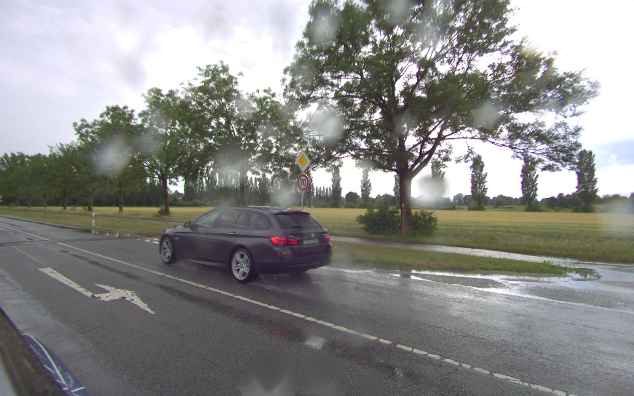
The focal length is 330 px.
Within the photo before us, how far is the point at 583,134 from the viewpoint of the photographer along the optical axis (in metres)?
13.8

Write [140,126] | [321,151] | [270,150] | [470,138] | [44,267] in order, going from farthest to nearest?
[140,126], [270,150], [321,151], [470,138], [44,267]

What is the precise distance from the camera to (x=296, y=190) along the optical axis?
37.5 ft

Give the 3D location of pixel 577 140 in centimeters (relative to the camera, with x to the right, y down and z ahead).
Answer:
(1133, -233, 1408)

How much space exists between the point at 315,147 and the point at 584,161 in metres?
13.2

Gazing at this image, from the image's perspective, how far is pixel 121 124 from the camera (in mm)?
30117

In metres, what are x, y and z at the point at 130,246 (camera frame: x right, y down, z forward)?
(-6.57, 1.75, 11.93)

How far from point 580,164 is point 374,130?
29.3 ft

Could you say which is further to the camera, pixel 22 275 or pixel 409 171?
pixel 409 171

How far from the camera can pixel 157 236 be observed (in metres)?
16.3

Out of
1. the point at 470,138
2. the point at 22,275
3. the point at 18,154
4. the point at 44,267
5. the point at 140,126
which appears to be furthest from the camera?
the point at 18,154

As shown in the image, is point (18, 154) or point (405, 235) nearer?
point (405, 235)

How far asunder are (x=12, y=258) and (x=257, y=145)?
19165 millimetres

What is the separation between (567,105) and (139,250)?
14859mm

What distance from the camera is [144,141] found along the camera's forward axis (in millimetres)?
29531

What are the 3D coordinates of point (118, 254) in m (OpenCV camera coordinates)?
(-5.77, 1.68, 9.81)

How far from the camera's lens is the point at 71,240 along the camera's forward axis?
1397 centimetres

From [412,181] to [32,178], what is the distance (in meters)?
68.6

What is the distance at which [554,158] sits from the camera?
14383mm

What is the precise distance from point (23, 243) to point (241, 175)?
15.3 meters

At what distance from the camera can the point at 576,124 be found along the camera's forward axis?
13.6 m

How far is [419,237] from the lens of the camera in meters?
15.8
